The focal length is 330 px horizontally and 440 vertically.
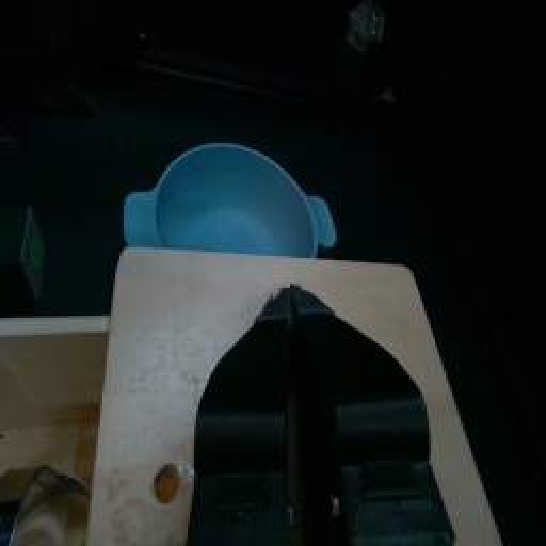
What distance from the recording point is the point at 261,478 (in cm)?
7.0

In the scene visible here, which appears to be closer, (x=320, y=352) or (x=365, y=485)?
(x=365, y=485)

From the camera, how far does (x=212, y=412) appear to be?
7.3 centimetres

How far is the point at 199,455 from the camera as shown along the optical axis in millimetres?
70

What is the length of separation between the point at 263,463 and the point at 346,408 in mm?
20

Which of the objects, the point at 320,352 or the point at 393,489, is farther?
the point at 320,352

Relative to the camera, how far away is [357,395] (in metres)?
0.075

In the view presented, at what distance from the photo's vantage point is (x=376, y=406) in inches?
2.84

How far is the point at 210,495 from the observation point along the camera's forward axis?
6.8 centimetres

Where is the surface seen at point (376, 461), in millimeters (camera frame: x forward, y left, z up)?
(70, -22, -30)

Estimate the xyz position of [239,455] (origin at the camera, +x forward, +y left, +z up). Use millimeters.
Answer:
(70, 7, -29)

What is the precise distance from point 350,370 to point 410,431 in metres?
0.018

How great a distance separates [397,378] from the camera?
0.260ft

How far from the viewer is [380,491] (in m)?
0.068

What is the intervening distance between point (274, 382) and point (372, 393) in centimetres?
2.3
